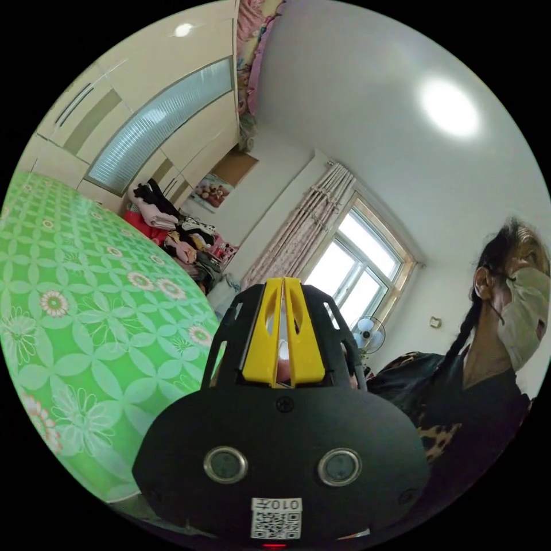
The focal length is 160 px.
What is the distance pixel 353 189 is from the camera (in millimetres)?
2567

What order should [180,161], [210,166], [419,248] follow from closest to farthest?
1. [180,161]
2. [210,166]
3. [419,248]

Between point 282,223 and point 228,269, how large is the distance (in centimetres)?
109.8

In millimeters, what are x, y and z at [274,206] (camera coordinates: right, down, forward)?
(-43, -1186, 2419)

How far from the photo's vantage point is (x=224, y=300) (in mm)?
2002

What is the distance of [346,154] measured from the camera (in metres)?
2.09

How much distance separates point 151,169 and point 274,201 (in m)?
1.84

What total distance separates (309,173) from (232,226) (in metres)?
1.61

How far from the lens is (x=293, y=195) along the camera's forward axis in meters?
2.42

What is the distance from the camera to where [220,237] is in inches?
93.66

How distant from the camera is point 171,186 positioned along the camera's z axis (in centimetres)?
151.1

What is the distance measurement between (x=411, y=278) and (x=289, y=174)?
3.50 meters

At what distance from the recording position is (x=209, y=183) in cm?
222.8

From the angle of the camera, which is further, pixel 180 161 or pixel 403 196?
pixel 403 196

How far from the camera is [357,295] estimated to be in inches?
126.63

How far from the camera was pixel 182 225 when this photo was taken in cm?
172.3

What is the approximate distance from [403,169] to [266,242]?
2476 millimetres

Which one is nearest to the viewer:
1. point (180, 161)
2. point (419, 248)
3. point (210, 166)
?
point (180, 161)

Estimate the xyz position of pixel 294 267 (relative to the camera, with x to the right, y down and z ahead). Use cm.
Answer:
(26.2, -20.6, 241.5)

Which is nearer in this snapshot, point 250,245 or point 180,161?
point 180,161

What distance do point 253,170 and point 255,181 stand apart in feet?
0.71

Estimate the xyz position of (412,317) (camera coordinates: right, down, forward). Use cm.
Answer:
(275.2, 74.1, 252.1)
